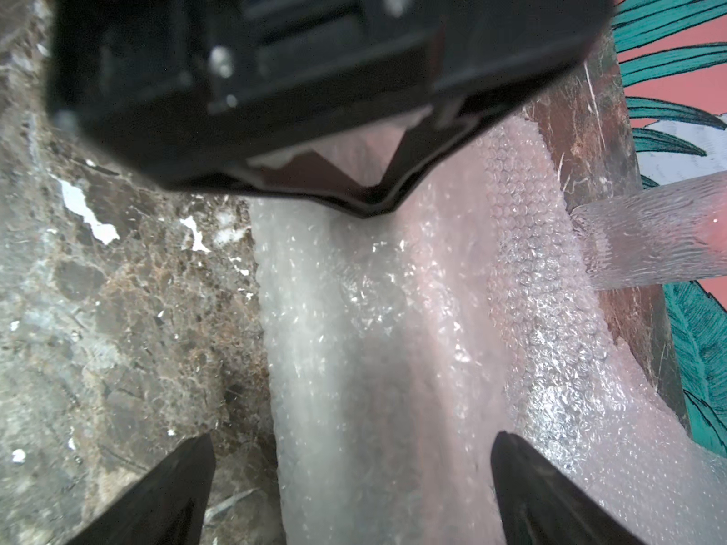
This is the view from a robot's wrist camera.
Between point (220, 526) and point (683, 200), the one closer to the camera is point (220, 526).
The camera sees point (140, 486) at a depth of 0.07 m.
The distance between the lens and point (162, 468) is 0.07 m.
